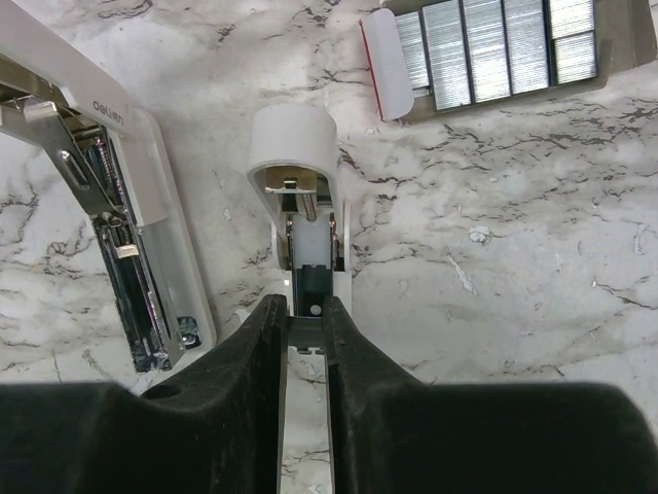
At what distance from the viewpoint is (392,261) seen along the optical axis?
17.8 cm

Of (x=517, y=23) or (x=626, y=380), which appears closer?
(x=517, y=23)

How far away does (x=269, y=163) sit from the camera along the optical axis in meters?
0.10

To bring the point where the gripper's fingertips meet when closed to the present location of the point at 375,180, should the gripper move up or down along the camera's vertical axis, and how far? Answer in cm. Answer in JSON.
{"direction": "up", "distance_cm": 4.5}

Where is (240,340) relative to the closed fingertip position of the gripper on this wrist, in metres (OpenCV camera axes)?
(-0.013, 0.002, -0.047)

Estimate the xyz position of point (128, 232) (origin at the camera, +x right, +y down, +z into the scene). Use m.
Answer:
(-0.070, -0.005, 0.154)

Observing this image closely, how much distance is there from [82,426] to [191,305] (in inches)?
6.00

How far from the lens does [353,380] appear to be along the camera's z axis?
0.08m

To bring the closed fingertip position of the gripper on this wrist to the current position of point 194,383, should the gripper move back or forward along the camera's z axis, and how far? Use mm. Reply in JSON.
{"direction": "back", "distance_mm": 72}

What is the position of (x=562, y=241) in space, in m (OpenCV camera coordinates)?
(0.089, -0.002, 0.171)

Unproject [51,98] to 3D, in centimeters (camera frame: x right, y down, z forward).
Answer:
(-7.8, -4.2, 12.4)

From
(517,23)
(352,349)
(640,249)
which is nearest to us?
(352,349)

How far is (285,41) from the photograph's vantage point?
16.1 centimetres

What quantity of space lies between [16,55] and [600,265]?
198 millimetres

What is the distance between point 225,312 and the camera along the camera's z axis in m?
0.19

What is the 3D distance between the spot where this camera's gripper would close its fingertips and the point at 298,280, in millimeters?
14

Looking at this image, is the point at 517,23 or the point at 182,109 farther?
the point at 182,109

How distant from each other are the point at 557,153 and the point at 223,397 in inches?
5.90

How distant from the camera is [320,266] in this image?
16.0cm

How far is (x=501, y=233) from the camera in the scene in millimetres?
172

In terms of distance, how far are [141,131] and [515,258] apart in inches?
5.84

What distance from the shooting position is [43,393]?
33 mm

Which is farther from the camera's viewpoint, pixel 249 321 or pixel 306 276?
pixel 306 276

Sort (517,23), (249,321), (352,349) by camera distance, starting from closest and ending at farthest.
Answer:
1. (352,349)
2. (249,321)
3. (517,23)

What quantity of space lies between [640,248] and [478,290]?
0.06 metres

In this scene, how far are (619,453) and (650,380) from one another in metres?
0.19

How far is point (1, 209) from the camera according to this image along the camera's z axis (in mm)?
185
